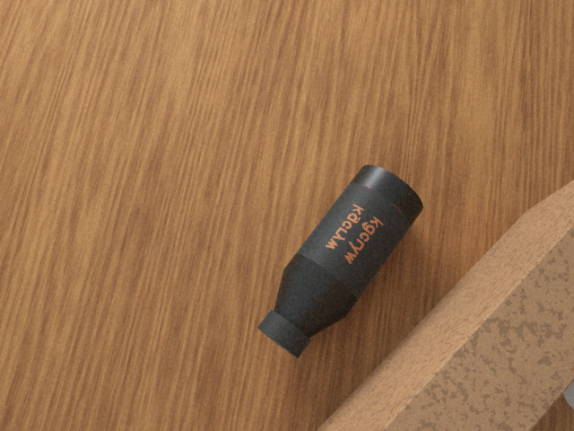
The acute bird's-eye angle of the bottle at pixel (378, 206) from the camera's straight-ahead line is 36°.
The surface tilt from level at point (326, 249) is 21°.
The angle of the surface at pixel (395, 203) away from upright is 70°.
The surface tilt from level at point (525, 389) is 0°.
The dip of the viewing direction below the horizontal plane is 74°.
